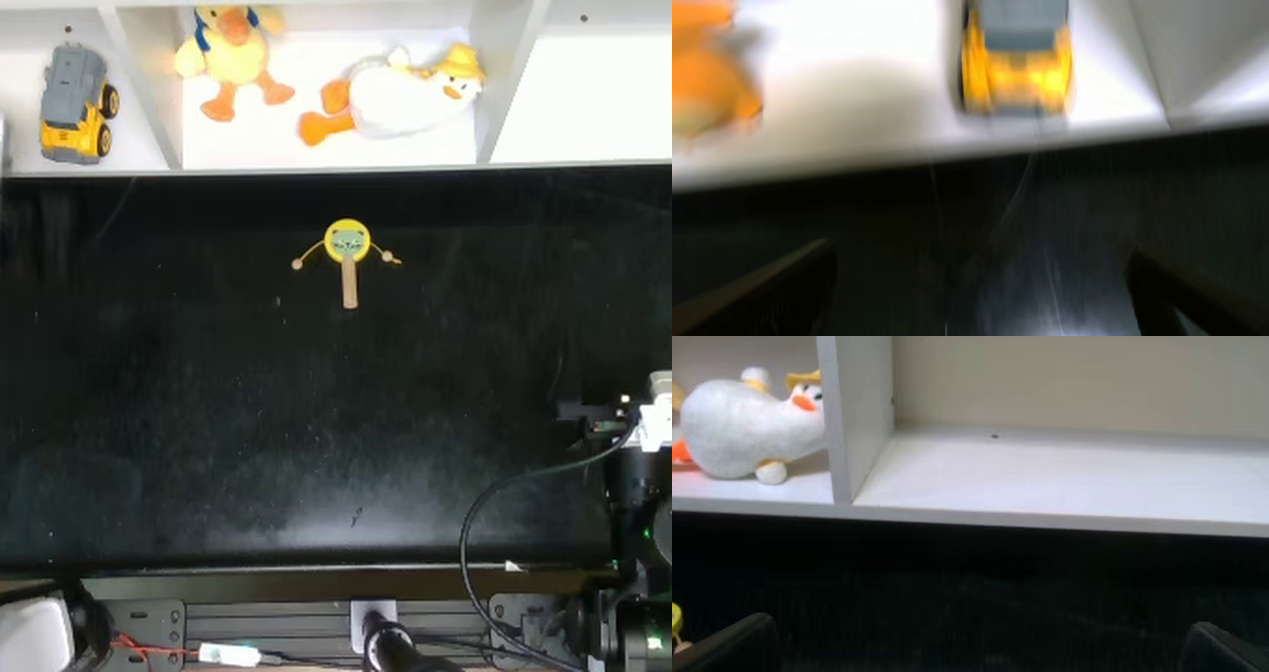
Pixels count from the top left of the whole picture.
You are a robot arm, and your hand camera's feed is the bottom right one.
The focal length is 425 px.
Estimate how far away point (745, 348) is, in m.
0.419
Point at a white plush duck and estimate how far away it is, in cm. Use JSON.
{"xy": [751, 426], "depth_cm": 30.1}
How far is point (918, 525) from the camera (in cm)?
45.9
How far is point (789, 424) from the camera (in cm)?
30.5
